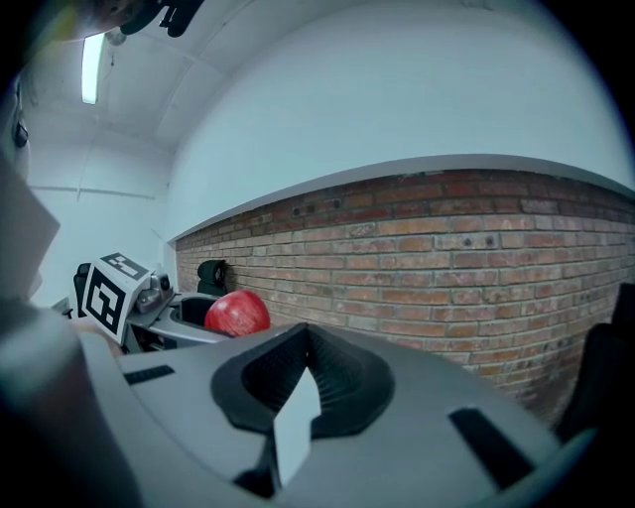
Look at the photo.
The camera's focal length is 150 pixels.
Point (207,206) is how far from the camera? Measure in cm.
80.3 cm
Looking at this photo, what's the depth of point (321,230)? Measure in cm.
58.9 cm
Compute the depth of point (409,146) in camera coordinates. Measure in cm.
30.5 cm
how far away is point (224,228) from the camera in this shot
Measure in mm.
946 mm
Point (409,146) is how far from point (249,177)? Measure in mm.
611 mm
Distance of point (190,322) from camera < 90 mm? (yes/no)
no
